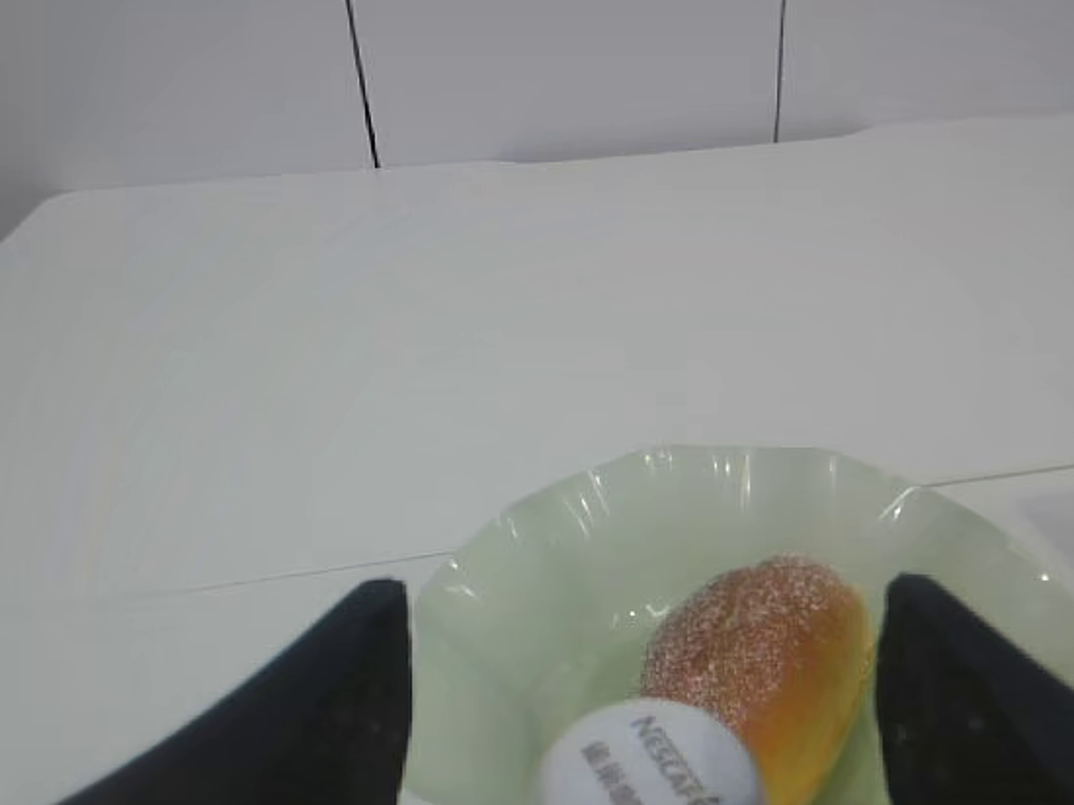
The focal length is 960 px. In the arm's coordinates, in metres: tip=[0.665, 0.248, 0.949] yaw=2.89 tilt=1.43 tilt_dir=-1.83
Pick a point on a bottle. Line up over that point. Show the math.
Bottle: pixel (649, 794)
Where the gripper would land: (640, 774)
Gap right in the image ≈ 0.001 m
Gap up in the image ≈ -0.003 m
Image right, in the arm's axes = (cos(yaw), sin(yaw)) = (cos(2.89), sin(2.89)) = (-0.969, 0.249)
Image up, in the arm's axes = (-sin(yaw), cos(yaw)) = (-0.249, -0.969)
Move = gap right × image right + gap up × image up = 0.001 × (-0.969, 0.249) + (-0.003) × (-0.249, -0.969) = (0.000, 0.003) m
Goal = tip + move = (0.665, 0.248) + (0.000, 0.003) = (0.665, 0.251) m
Length of the move = √(0.000² + 0.003²) = 0.003 m
Lined up before the move (within 0.02 m)? 0.003 < 0.02, so yes
